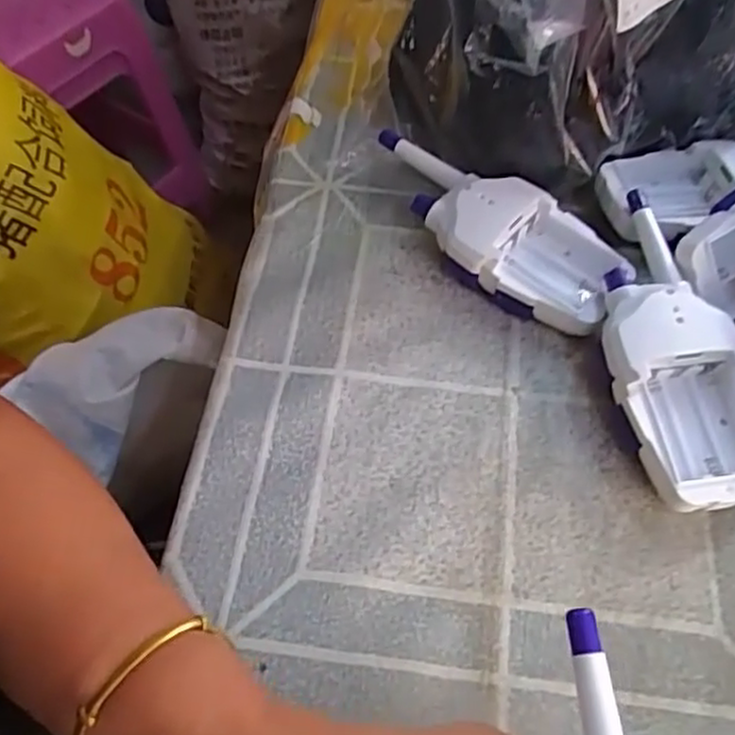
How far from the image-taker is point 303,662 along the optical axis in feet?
0.948

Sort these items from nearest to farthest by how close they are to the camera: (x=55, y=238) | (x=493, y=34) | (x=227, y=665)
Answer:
(x=227, y=665) → (x=493, y=34) → (x=55, y=238)

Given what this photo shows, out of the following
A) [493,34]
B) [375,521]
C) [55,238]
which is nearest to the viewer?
[375,521]

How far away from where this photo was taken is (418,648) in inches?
11.51

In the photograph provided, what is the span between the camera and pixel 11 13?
95.7cm

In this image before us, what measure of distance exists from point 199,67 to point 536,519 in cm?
113.7

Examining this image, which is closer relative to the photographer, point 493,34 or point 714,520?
point 714,520

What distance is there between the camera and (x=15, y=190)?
2.320 feet

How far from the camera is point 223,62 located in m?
1.193

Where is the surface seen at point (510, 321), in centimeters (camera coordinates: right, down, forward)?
(7.6, -2.4, 37.8)

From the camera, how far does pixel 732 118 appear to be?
1.279 feet

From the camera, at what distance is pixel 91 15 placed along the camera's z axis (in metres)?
0.969

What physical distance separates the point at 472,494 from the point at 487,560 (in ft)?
0.102

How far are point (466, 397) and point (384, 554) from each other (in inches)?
3.59

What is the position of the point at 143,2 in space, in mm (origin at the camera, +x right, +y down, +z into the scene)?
(-395, -642, 1263)

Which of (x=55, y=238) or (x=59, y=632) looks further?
(x=55, y=238)

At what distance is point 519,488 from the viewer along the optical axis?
0.329 metres

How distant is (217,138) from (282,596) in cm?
117.0

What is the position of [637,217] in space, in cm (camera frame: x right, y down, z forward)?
(13.8, -7.7, 36.5)

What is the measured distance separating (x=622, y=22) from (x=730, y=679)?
0.934 ft

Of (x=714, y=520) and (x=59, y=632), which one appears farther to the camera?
(x=714, y=520)

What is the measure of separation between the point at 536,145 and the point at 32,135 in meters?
0.560

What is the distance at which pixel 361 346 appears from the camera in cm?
37.5
